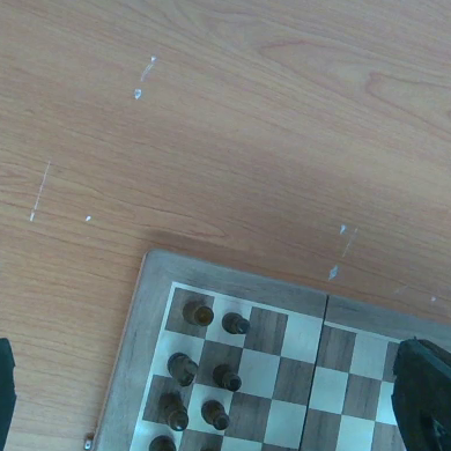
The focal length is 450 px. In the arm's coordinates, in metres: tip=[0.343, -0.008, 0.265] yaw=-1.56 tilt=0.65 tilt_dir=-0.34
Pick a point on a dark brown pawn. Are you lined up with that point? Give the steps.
Dark brown pawn: at (180, 367)
Where the gripper would land if it went straight down: (118, 307)
Gap right in the image ≈ 0.037 m
Gap up in the image ≈ -0.035 m
Image right, in the arm's axes = (cos(yaw), sin(yaw)) = (cos(-1.56), sin(-1.56)) = (0.011, -1.000)
Image up, in the arm's axes = (-sin(yaw), cos(yaw)) = (1.000, 0.011)
Move = gap right · image right + gap up · image up = 0.037 · (0.011, -1.000) + (-0.035) · (1.000, 0.011) = (-0.035, -0.037) m
New position = tip + move = (0.343, -0.008) + (-0.035, -0.037) = (0.308, -0.045) m
Length of the move = √((-0.035)² + (-0.037)²) = 0.051 m
Lined up (within 0.02 m)? 0.051 ≥ 0.02, so no
